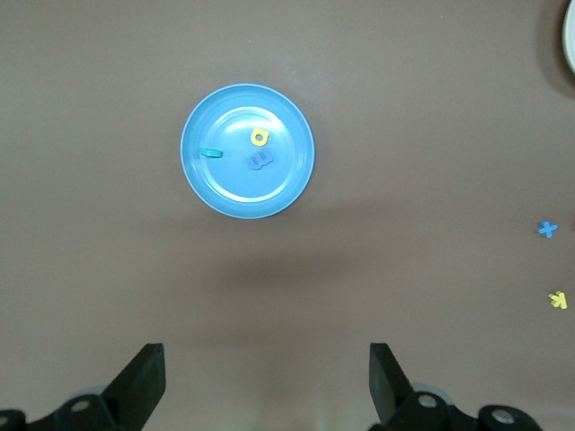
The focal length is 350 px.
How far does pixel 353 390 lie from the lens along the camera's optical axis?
63.6cm

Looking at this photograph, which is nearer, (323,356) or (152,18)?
(152,18)

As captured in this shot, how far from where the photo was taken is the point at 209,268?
576 mm

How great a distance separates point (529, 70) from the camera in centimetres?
52.2

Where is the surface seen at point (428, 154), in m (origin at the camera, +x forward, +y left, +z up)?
(0.546, -0.217, 0.102)

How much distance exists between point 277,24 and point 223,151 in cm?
19.8

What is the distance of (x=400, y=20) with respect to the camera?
0.501 metres

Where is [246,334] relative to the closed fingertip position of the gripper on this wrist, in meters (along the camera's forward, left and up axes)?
(0.440, 0.066, -0.138)

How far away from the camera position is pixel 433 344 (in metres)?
0.620

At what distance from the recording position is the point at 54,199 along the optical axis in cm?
54.3

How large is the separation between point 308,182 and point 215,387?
1.330ft

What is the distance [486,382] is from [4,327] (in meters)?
0.862

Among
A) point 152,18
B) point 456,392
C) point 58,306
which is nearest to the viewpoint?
point 152,18

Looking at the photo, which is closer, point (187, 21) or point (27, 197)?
point (187, 21)

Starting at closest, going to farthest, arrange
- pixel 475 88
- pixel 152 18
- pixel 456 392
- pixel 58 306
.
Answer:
pixel 152 18
pixel 475 88
pixel 58 306
pixel 456 392

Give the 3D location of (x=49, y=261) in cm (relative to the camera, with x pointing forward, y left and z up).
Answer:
(56.5, 39.4, -6.9)

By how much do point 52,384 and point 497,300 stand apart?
80.2 cm

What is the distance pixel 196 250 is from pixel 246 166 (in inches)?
6.31

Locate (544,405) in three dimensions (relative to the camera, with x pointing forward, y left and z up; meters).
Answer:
(0.658, -0.483, -0.354)

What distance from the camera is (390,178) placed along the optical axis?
552 mm

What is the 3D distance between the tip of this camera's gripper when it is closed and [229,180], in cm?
40.4

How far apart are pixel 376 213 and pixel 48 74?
21.07 inches

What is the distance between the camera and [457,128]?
1.766 feet

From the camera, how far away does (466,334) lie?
0.619 metres

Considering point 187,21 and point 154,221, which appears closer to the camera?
point 187,21

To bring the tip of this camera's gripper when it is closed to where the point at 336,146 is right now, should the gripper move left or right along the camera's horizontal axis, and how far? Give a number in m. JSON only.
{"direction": "right", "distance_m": 0.082}

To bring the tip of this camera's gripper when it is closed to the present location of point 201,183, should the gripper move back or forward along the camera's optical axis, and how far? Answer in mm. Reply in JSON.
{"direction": "forward", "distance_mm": 368}
